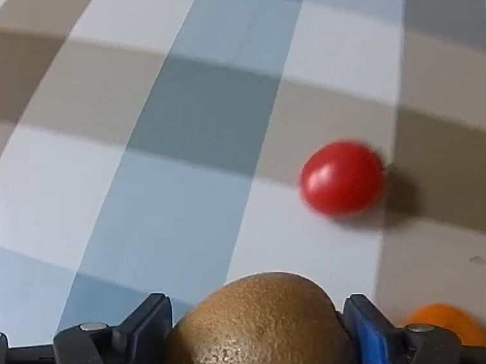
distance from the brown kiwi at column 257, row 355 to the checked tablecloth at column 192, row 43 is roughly 19.6 cm
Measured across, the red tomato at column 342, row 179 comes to 3.9 cm.
